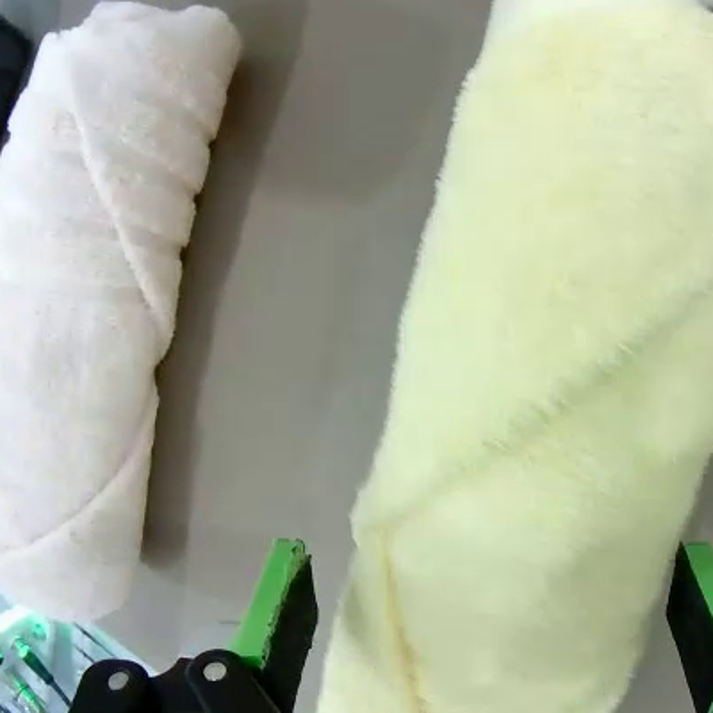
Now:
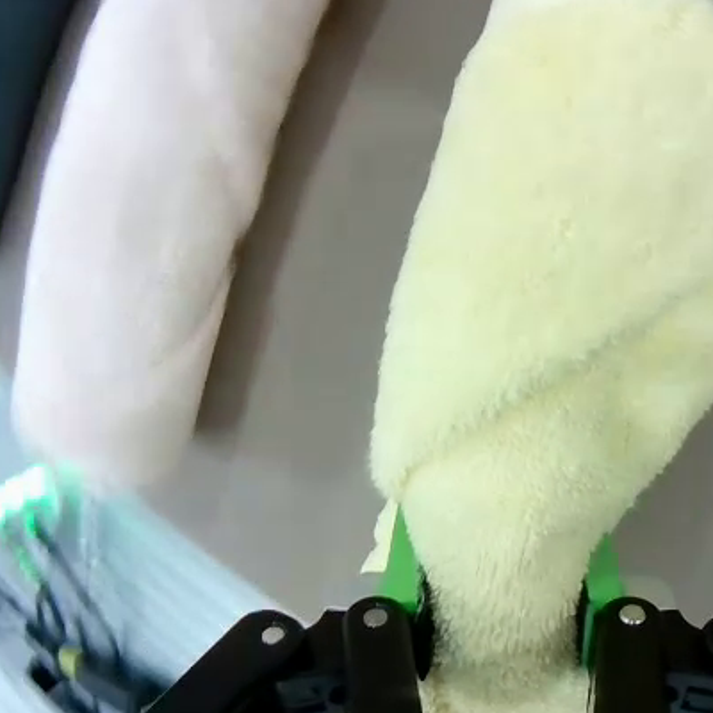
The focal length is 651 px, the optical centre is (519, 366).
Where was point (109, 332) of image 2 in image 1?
[41, 474]
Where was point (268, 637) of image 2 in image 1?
on the gripper
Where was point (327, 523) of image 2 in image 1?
hidden
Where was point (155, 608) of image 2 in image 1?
out of view
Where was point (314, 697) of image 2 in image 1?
on the gripper
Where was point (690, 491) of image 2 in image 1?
hidden
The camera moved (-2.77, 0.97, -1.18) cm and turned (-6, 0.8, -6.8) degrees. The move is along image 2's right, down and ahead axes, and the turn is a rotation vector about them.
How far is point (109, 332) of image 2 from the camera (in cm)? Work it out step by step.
Match in image 1: (41, 474)
Lens distortion: too large to triangulate
Depth by eye ≈ 18.1 cm
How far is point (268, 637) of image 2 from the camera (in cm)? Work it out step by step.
Match in image 1: it moves with the camera, so can't triangulate
Depth by eye ≈ 9.2 cm
